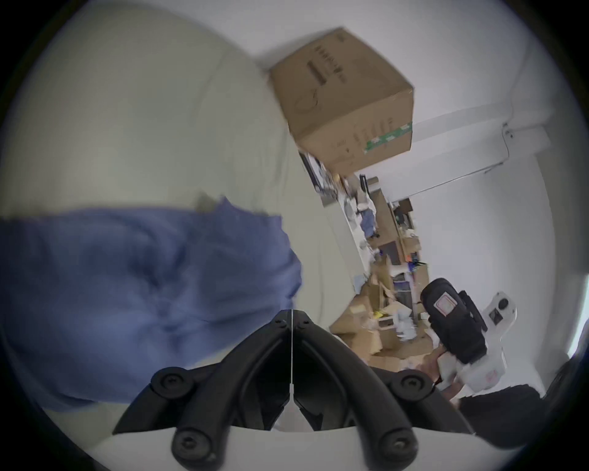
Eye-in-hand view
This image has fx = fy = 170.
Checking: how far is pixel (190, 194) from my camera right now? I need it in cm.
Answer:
21.1 cm
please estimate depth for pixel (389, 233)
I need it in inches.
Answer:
58.7 in
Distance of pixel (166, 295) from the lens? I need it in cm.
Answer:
14.1 cm
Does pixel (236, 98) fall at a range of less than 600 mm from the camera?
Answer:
yes
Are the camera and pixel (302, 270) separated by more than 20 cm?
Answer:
yes
